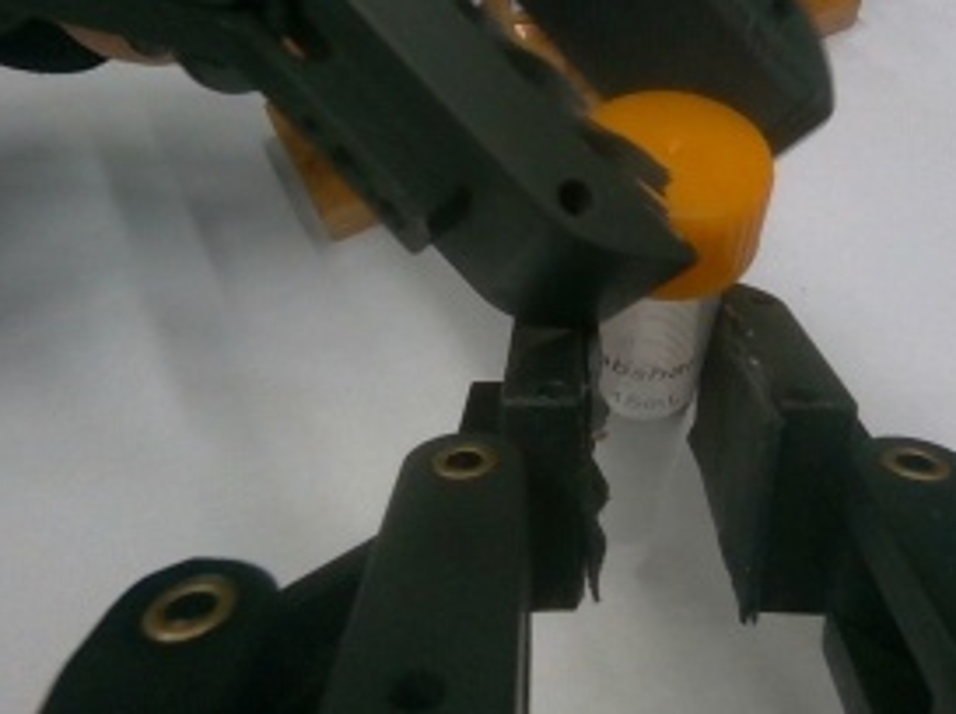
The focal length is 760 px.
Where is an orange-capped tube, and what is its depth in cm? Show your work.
Location: (691, 134)
Edges: (681, 91), (689, 403)
Span in pixels = sqrt((689 - 681)^2 + (403 - 91)^2) = 312 px
Real span: about 4.1 cm
Distance from the camera = focal length * real span / span in pixels = 760 * 4.1 / 312 = 10.0 cm
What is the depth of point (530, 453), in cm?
7.7
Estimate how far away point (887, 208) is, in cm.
26.9
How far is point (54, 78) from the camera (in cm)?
32.1
